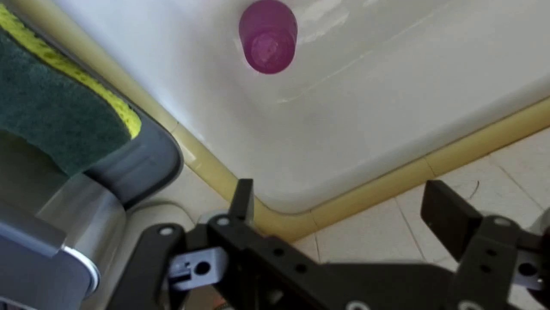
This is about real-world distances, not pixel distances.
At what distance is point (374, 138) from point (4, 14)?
0.351 m

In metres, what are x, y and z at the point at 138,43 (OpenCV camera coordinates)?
(-0.130, -0.106, 0.295)

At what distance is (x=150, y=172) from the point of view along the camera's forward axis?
0.893 ft

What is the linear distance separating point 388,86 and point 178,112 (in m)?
0.266

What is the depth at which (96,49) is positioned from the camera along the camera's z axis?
26.5 centimetres

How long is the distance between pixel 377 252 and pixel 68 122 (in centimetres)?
30.6

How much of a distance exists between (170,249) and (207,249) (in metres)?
0.016

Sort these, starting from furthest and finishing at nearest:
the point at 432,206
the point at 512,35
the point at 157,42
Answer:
1. the point at 512,35
2. the point at 157,42
3. the point at 432,206

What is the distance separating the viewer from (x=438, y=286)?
8.6cm

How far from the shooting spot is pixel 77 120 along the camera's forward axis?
0.210 metres

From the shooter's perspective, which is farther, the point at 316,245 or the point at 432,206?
the point at 316,245

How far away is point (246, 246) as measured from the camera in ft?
0.310

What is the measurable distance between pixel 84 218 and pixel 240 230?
18.4 cm

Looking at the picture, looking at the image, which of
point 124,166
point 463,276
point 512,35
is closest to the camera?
point 463,276

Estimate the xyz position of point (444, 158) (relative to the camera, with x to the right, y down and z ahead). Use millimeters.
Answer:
(189, 3, 357)

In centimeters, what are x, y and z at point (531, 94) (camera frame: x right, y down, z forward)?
(26.6, -6.4, 33.0)

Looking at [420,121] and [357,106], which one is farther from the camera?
[357,106]

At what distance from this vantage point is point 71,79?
0.196m

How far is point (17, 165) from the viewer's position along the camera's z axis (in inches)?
8.38

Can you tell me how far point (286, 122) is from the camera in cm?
46.9

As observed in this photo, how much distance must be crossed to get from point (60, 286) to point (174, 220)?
0.141 metres

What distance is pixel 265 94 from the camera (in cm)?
45.7

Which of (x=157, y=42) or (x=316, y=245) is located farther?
(x=316, y=245)
